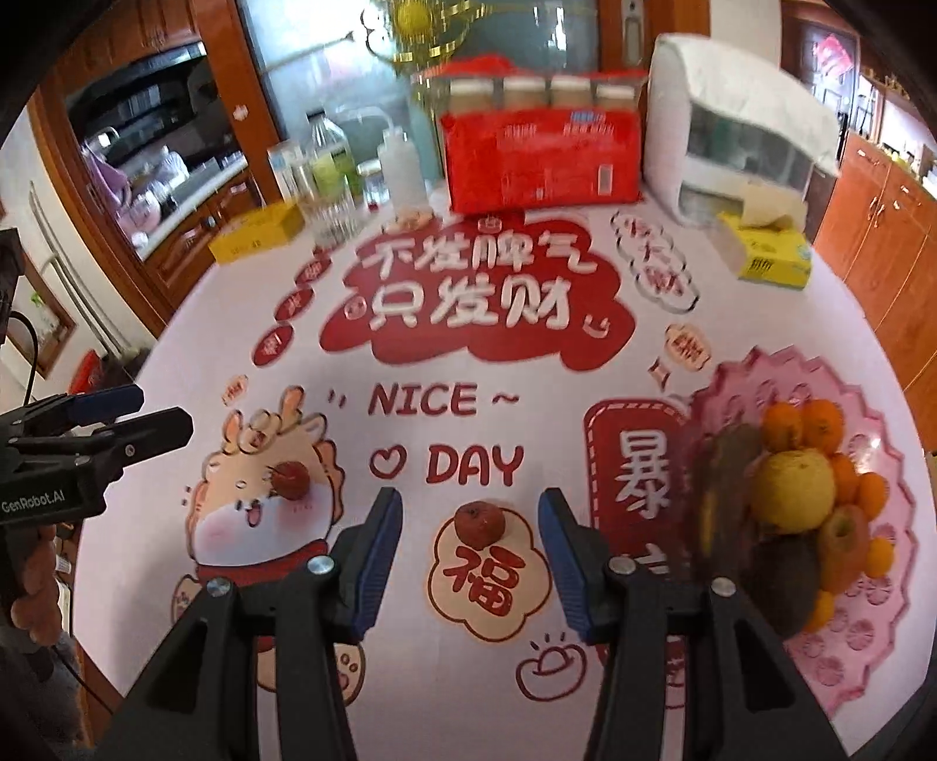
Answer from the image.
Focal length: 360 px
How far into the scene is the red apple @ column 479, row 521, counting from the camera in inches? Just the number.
8.2
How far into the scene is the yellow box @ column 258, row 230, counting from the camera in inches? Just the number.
18.8
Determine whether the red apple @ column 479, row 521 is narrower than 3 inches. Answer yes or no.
Yes
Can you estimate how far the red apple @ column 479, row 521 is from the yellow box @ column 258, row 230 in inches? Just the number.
22.9
